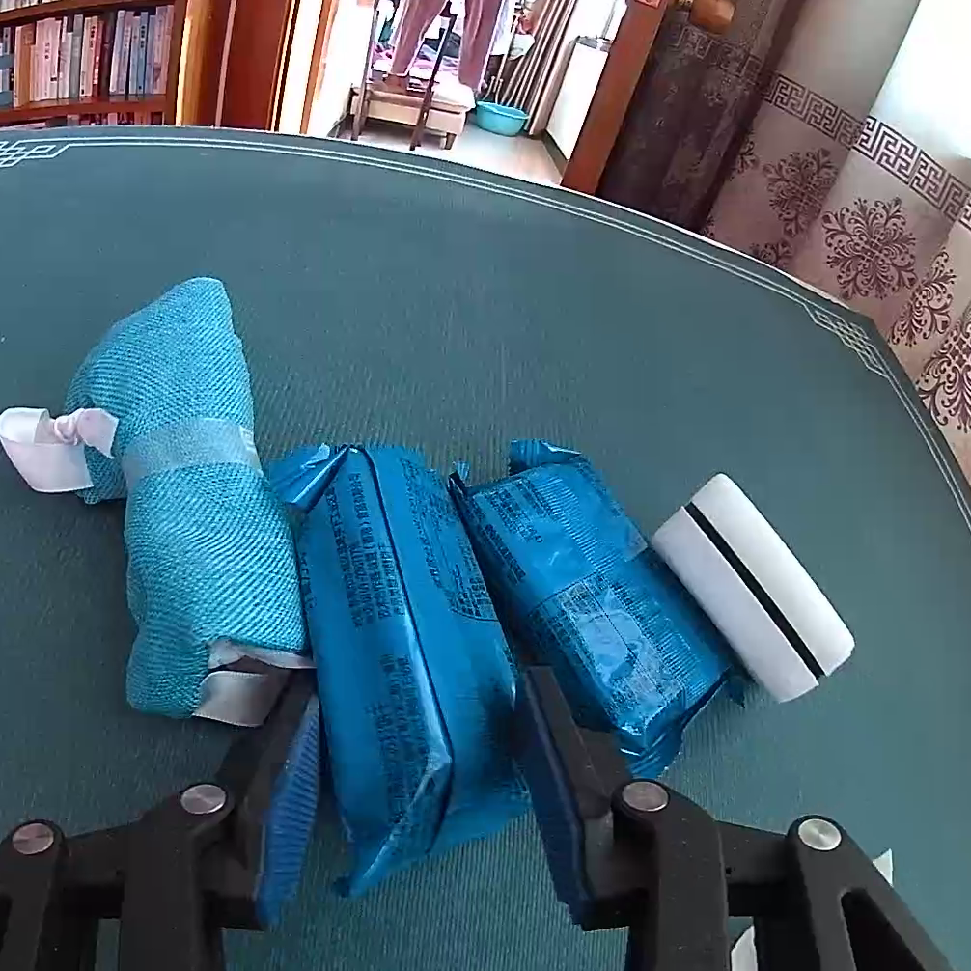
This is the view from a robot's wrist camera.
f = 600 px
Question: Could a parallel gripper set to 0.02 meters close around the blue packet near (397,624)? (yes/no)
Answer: No.

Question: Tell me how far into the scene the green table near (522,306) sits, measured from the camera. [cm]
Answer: 25.2 centimeters.

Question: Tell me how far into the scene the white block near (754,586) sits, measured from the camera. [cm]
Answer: 13.4 centimeters.

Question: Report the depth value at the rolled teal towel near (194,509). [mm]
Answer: 116 millimeters.

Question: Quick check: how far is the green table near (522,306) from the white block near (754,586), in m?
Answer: 0.170 meters.

